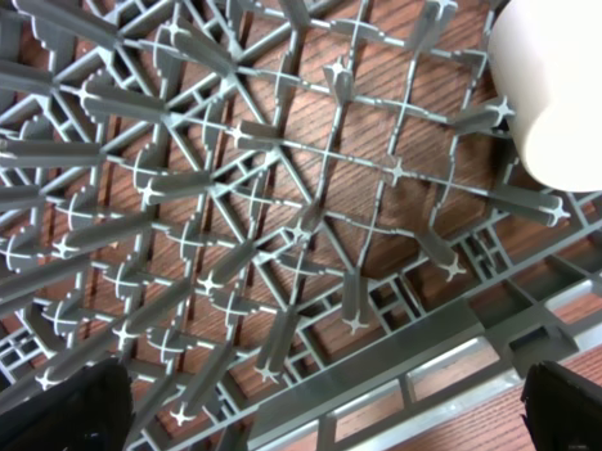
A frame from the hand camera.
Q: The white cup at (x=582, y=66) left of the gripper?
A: nope
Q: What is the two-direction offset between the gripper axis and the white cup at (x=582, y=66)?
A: You'd move 10 cm right and 6 cm up.
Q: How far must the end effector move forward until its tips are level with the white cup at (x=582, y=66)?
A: 10 cm in the pointing direction.
